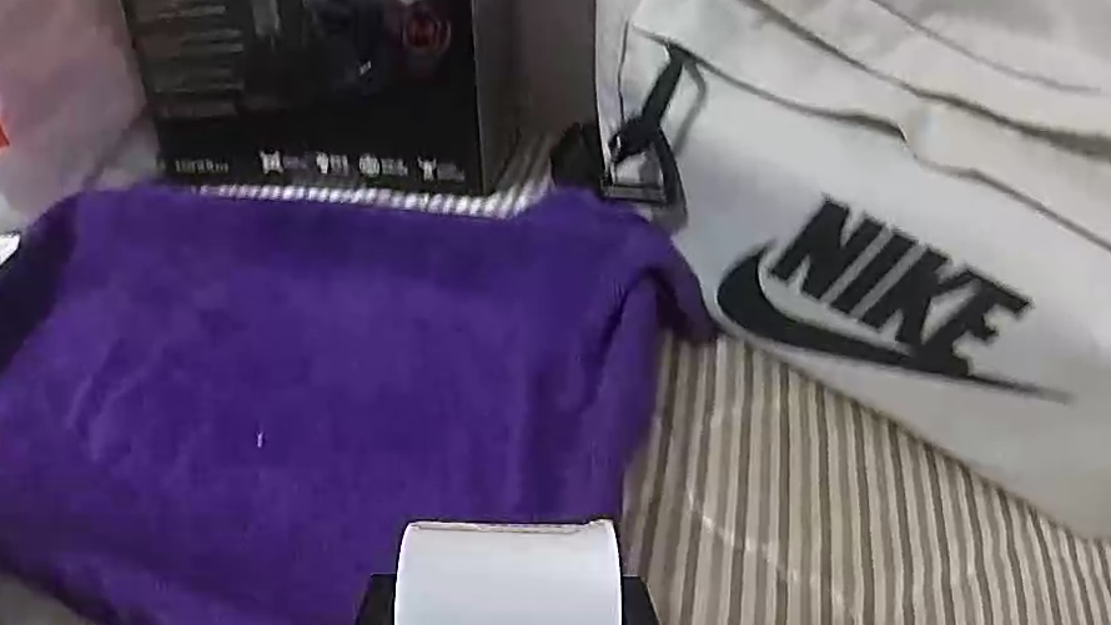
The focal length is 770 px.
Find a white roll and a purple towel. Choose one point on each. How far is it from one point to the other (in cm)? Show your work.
White roll: at (501, 615), depth ≈ 10.0 cm
Purple towel: at (195, 413), depth ≈ 30.2 cm
Difference across the image ≈ 13.1 cm
Depth difference = 30.2 − 10.0 = 20.2 cm
Total distance = √(difference across the image² + depth difference²) = √(13.1² + 20.2²) = 24.1 cm
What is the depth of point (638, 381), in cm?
27.1
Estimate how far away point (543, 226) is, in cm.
32.5
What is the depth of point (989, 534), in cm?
24.7
